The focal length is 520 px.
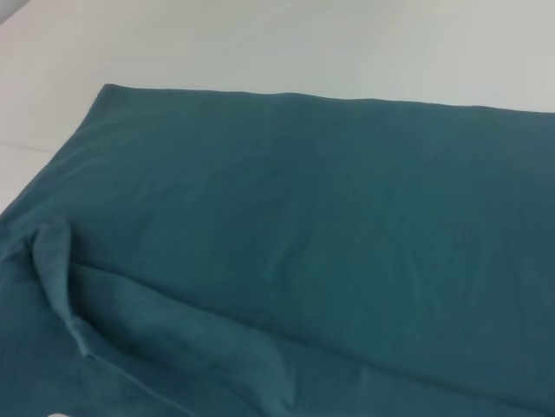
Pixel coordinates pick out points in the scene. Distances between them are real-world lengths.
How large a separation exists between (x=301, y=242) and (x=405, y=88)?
8.15 inches

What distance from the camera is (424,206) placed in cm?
41.6

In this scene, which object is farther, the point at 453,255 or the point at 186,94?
the point at 186,94

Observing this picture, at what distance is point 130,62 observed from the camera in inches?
26.68

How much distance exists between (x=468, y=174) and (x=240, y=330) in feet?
0.72

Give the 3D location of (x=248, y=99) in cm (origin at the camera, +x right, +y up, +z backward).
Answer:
(-3.7, 11.9, -56.8)

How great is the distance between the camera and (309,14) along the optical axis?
663mm

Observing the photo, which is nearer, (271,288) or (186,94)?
(271,288)

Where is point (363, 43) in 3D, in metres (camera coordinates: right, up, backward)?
(0.091, 0.186, -0.590)

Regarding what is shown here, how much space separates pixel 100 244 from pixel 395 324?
0.26m

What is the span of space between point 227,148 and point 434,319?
263 mm

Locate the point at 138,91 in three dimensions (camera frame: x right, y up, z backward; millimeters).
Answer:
(-171, 140, -626)

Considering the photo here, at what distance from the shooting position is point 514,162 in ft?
1.39

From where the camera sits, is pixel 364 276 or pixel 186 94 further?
pixel 186 94

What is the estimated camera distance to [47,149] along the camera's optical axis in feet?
1.93

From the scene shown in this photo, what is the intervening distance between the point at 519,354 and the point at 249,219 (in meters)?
0.23

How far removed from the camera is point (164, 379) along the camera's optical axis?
14.25 inches

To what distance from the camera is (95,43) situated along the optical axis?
0.74 m

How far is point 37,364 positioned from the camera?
39.6cm

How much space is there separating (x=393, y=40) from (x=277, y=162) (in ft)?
0.69

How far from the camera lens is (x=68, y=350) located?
15.59 inches
